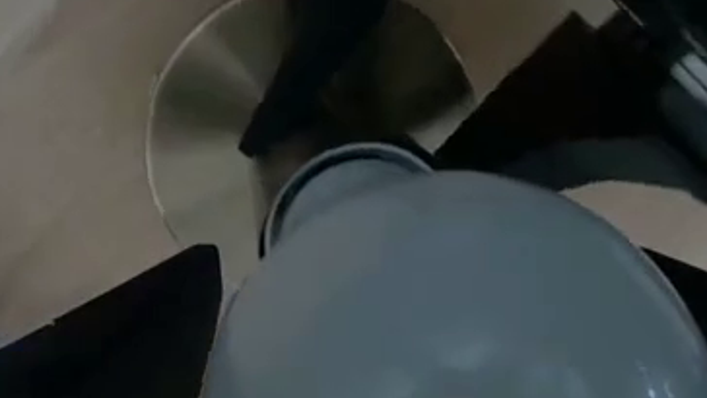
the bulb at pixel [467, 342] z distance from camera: 0.062 meters
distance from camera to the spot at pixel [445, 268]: 0.065 meters
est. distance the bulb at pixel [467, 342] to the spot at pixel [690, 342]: 0.024 meters
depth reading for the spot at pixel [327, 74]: 0.125 meters
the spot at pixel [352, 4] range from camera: 0.111 meters
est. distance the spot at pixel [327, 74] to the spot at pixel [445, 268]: 0.070 meters
